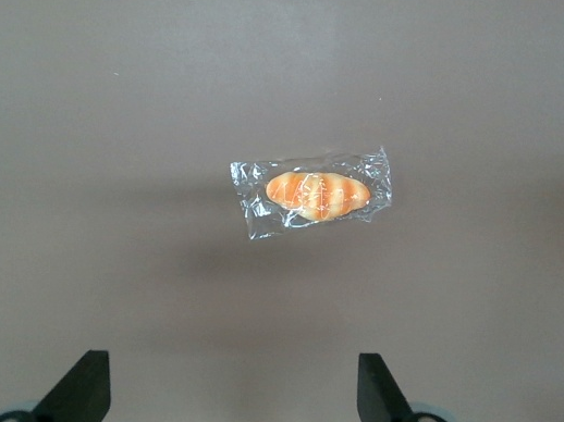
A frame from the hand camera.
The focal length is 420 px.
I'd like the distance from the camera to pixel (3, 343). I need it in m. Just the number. 0.596
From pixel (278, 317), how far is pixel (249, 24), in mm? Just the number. 398
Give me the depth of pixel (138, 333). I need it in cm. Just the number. 60.6
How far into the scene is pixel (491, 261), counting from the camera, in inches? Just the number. 24.2
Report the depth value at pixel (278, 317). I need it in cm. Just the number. 61.4
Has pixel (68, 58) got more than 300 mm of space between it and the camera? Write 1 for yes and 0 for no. 1
